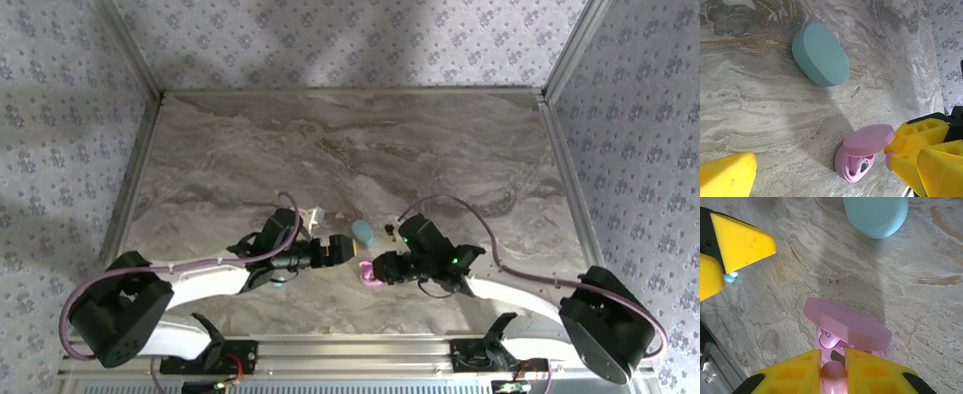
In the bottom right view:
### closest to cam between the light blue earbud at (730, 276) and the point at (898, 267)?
The point at (898, 267)

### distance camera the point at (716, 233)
Around 139 mm

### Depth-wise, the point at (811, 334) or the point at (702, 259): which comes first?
The point at (702, 259)

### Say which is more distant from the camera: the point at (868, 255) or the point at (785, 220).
The point at (785, 220)

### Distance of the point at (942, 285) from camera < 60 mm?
Nope

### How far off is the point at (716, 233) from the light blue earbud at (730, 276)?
Around 114 mm

